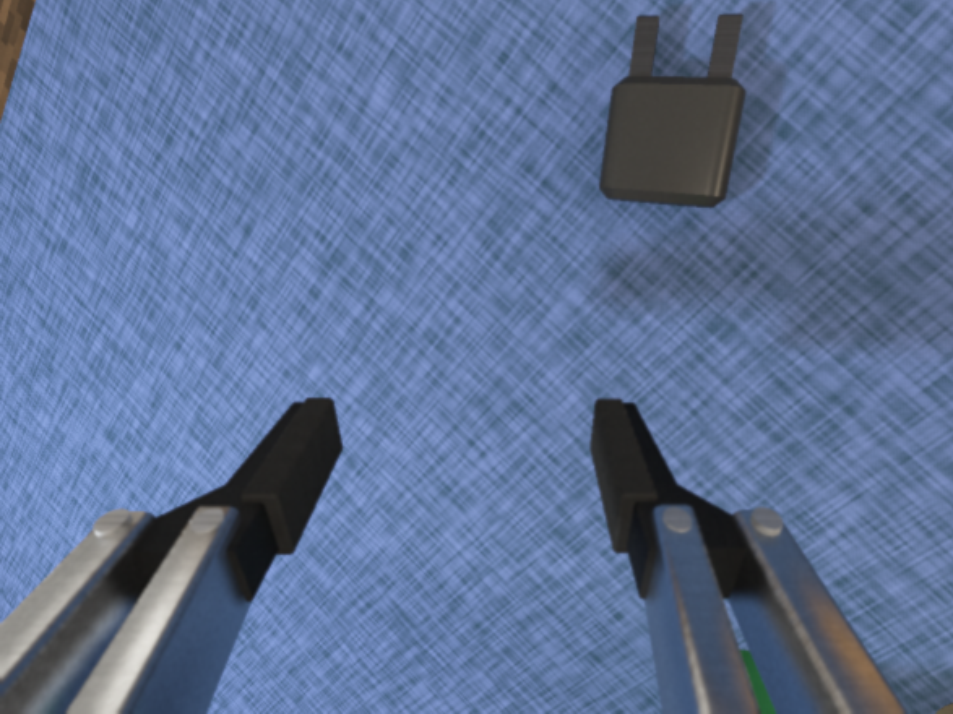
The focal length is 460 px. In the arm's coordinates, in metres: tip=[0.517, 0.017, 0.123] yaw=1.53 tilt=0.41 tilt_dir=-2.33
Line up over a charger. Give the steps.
Charger: at (674, 125)
Going straight down, the gripper lands at: (534, 356)
Offset right in the image: about 0.044 m
Offset up in the image: about 0.076 m
Image right, in the arm's axes = (cos(yaw), sin(yaw)) = (cos(1.53), sin(1.53)) = (0.041, 0.999)
Image up, in the arm's axes = (-sin(yaw), cos(yaw)) = (-0.999, 0.041)
Move = offset right * image right + offset up * image up = 0.044 * (0.041, 0.999) + 0.076 * (-0.999, 0.041) = (-0.074, 0.047) m
Goal = tip + move = (0.517, 0.017) + (-0.074, 0.047) = (0.443, 0.064) m
Length of the move = sqrt((-0.074)^2 + 0.047^2) = 0.088 m
Lined up before moving (within 0.02 m)? 0.088 >= 0.02, so no
